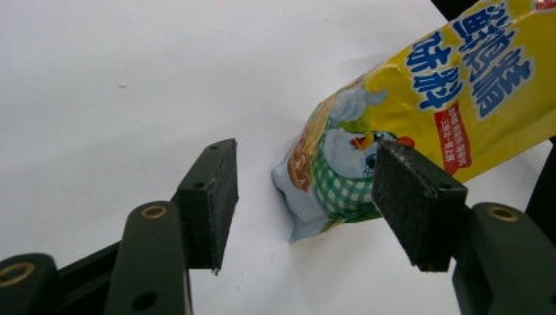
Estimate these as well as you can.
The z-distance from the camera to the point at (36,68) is 17.1 cm.
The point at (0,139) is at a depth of 14.8 cm.
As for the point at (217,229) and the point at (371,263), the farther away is the point at (371,263).
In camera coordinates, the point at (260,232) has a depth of 19.0 cm.
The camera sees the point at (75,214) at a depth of 14.8 cm.
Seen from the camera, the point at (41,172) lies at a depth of 14.9 cm.
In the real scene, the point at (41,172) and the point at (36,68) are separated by 6.9 cm, point to point.
